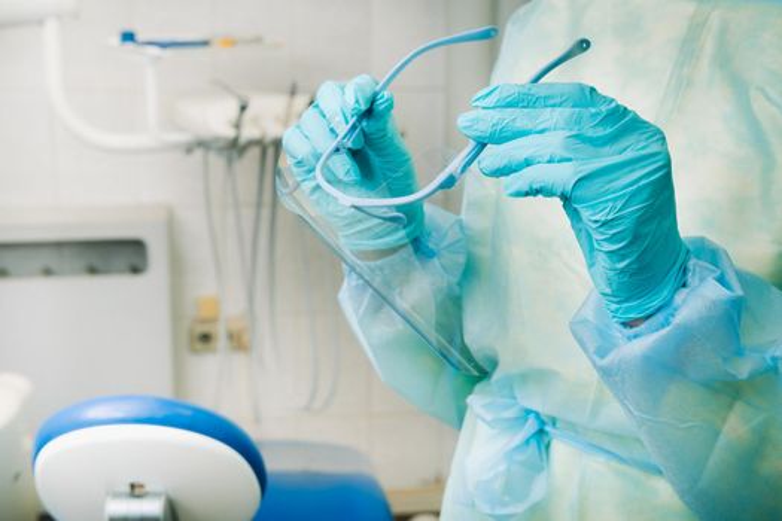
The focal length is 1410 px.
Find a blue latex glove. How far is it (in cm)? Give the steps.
Location: (590, 182)
Edges: (510, 87), (676, 289)
Span in the image = sqrt((676 - 510)^2 + (289 - 87)^2) = 261 px
Real span ≈ 19.8 cm
Depth = focal length * real span / span in the image = 1410 * 19.8 / 261 = 107.0 cm
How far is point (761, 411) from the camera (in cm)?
107.2
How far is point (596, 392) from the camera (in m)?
1.16
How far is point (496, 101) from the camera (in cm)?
107.9
